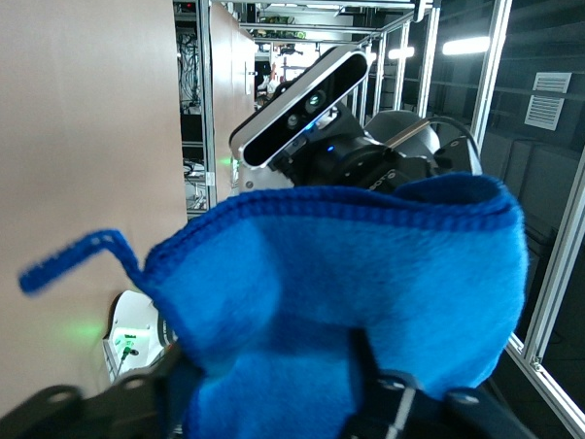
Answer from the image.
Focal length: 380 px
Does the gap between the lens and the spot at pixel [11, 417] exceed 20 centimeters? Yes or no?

no

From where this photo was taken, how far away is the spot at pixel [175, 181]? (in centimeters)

143.1 centimeters

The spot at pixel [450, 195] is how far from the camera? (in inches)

5.3 inches

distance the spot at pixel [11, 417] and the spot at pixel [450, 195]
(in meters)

0.149 meters

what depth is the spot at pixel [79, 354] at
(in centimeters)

77.3 centimeters

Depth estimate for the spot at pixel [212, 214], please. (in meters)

0.118 meters

